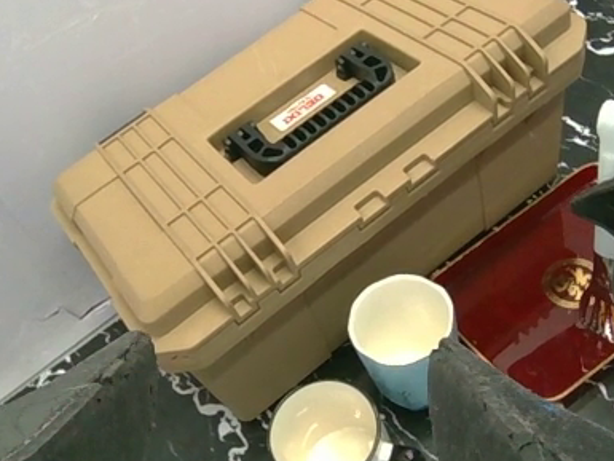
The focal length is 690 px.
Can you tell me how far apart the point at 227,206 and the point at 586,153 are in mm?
417

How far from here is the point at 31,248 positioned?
702 mm

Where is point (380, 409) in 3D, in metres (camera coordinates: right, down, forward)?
(0.066, 0.160, 0.613)

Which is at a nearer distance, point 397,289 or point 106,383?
point 106,383

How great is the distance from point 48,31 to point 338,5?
260mm

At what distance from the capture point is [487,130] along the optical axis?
0.55 metres

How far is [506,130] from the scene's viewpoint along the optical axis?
565 mm

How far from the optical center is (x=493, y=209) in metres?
0.67

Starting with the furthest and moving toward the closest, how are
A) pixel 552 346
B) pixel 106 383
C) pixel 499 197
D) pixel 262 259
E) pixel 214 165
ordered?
pixel 499 197 → pixel 552 346 → pixel 214 165 → pixel 262 259 → pixel 106 383

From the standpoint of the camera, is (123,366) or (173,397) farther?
(173,397)

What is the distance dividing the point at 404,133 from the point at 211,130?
0.532ft

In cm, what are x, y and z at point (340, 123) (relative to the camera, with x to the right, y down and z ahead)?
(2.6, -8.2, 53.7)

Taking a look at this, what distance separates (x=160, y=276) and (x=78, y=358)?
0.32 metres

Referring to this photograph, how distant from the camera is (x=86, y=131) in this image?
26.62 inches

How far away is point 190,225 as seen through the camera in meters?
0.51

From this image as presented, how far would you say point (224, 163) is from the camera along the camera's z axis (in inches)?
21.54

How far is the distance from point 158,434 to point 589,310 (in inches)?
16.43

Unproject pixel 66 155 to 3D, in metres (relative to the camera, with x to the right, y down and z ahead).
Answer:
(-0.235, -0.073, 0.674)

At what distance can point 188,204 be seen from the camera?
1.735ft

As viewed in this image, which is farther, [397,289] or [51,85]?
[51,85]

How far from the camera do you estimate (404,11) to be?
60.5 cm

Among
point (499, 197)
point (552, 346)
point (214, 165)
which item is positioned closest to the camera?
point (214, 165)

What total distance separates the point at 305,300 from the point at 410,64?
0.695ft
